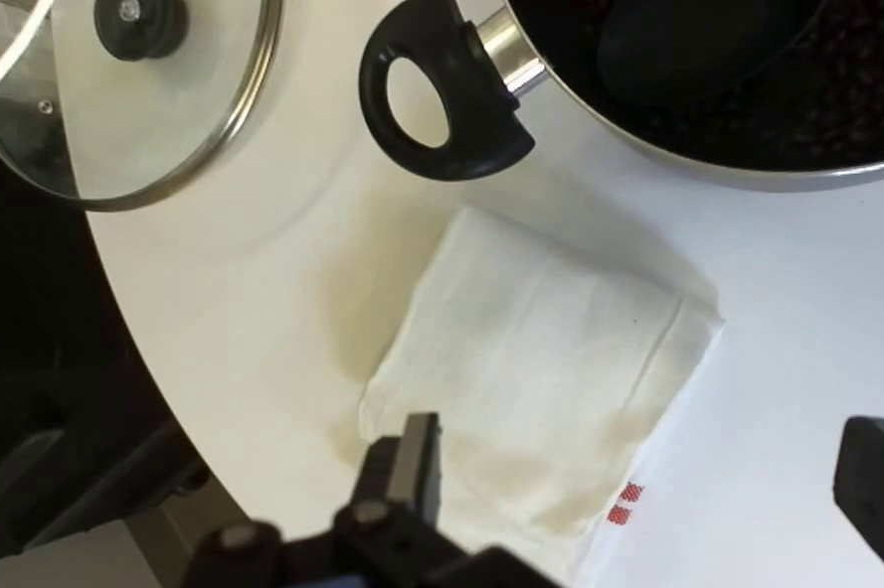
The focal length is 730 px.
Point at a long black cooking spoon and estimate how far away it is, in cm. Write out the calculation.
Position in the image: (681, 51)
Edges: (598, 53), (781, 53)
Apparent size = 781 - 598 = 183 px
Real size ≈ 8.3 cm
Distance = focal length · real size / apparent size = 730 · 8.3 / 183 = 33.1 cm
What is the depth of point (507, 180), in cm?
39.9
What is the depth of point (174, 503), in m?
1.528
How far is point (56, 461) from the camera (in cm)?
94.8
